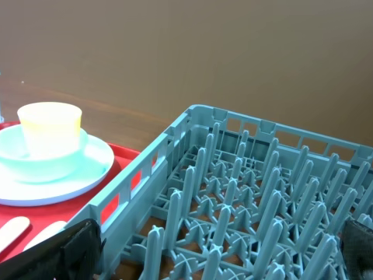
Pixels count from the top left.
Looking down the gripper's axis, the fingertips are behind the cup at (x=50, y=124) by 232 millimeters.
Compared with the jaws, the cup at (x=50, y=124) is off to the left.
